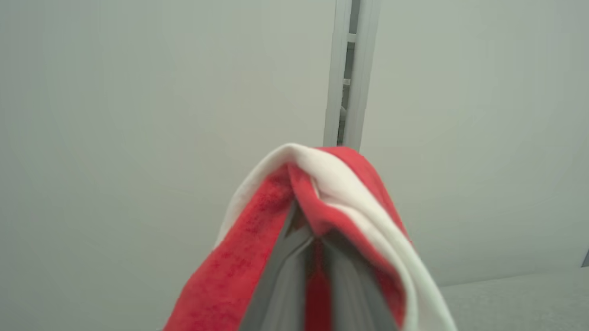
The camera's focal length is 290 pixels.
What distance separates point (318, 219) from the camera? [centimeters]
9.2 centimeters
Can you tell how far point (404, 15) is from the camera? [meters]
0.568 meters
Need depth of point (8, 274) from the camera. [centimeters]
55.9 centimeters
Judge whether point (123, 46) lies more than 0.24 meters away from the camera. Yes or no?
yes
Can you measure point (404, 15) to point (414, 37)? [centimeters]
4.9 centimeters
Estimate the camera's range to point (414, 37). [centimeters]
58.7 centimeters
